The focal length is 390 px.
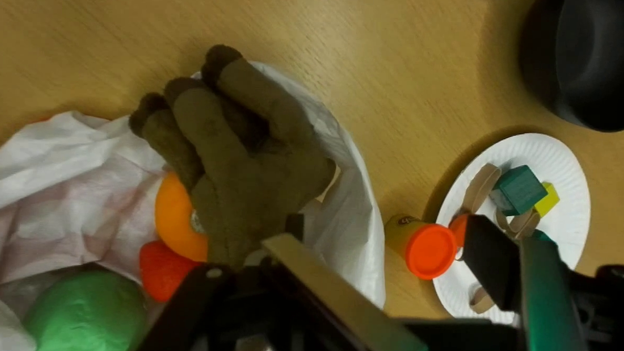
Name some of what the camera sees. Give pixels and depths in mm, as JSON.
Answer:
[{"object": "orange fruit", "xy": [177, 215], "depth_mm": 255}]

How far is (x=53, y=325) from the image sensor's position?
0.757 feet

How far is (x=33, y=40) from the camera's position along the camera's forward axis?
0.253 metres

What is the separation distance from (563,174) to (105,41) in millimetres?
464

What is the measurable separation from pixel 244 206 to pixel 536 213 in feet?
1.172

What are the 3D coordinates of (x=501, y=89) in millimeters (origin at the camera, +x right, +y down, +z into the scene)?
(191, -87, 387)

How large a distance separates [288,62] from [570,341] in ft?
0.898

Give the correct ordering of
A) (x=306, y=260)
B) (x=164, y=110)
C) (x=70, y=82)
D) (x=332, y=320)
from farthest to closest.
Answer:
(x=70, y=82) > (x=164, y=110) > (x=306, y=260) > (x=332, y=320)

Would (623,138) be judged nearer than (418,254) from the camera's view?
No

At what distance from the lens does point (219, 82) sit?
0.778 ft

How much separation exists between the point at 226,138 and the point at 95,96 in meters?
0.126

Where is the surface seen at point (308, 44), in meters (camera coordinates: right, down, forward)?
(-0.003, -0.106, 0.312)

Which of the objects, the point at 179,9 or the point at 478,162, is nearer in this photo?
the point at 179,9

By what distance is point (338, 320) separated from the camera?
83 mm

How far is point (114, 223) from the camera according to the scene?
0.278m

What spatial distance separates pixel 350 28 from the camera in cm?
32.0

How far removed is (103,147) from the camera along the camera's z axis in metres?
0.253

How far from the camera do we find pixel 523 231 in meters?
0.418
